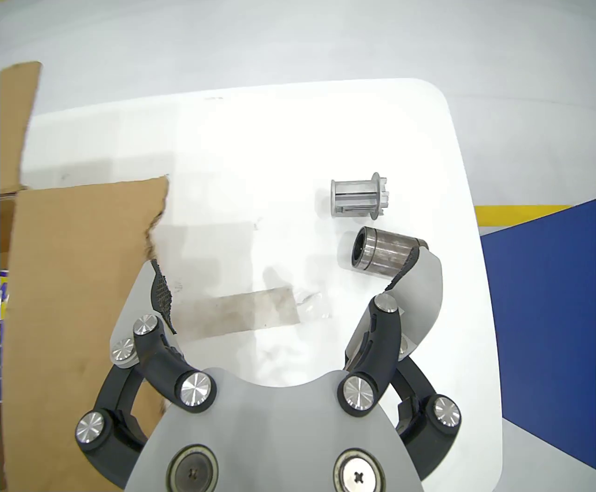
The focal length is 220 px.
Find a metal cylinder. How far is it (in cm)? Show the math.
Position in the image: (379, 251)
Edge pixels: (384, 274), (393, 233)
Size in pixels = sqrt((393 - 384)^2 + (274 - 233)^2) = 42 px
Actual size: about 4.9 cm
Depth = focal length * actual size / size in pixels = 220 * 4.9 / 42 = 25.7 cm
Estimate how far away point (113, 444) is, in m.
0.06
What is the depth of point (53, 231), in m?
0.15
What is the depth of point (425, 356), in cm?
26.0
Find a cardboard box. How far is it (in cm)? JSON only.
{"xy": [75, 248], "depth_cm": 14.6}
